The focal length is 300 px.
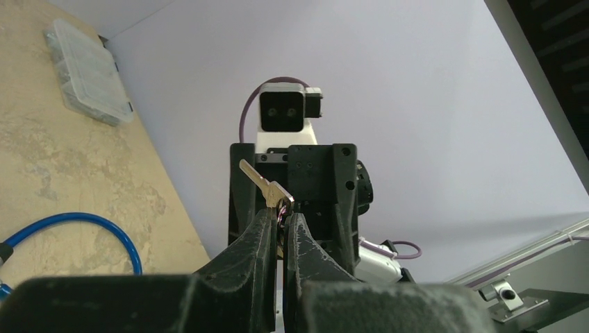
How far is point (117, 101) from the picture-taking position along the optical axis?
2.128 ft

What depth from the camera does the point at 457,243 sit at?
744mm

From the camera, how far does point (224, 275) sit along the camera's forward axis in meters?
0.072

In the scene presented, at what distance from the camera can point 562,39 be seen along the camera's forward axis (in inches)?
75.36

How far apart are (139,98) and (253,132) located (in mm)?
351

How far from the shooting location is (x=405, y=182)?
2.482 ft

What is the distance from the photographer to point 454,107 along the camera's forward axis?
2.433 ft

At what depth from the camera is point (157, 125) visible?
0.835 m

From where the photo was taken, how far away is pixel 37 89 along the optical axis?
0.512 m

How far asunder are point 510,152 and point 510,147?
0.014 m

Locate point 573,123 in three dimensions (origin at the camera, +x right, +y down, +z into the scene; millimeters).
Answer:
(1812, -300, 1950)

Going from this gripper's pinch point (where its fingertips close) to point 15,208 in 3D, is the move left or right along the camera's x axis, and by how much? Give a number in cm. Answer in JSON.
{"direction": "left", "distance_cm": 36.1}

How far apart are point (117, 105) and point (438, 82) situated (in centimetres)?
75.6

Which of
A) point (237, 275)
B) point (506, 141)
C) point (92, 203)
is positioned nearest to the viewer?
point (237, 275)

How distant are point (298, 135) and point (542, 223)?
0.752m

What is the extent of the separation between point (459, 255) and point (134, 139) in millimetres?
853

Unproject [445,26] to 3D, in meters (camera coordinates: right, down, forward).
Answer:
(0.368, -0.358, 0.743)

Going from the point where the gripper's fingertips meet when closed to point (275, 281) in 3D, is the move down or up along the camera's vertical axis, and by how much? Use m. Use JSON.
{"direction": "down", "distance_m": 0.017}

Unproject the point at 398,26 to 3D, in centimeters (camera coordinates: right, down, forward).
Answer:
(25.3, -36.6, 75.7)

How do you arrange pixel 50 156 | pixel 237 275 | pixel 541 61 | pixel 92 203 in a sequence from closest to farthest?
pixel 237 275 → pixel 50 156 → pixel 92 203 → pixel 541 61

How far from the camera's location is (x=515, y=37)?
195.5cm

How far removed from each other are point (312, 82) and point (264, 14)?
226 mm

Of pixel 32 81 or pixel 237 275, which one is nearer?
pixel 237 275

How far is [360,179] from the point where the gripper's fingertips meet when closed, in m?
0.205

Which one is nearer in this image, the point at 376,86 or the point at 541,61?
the point at 376,86

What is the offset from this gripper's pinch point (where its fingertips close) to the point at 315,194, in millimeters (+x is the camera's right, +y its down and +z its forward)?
(22, -3, 105)

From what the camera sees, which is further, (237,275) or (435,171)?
(435,171)
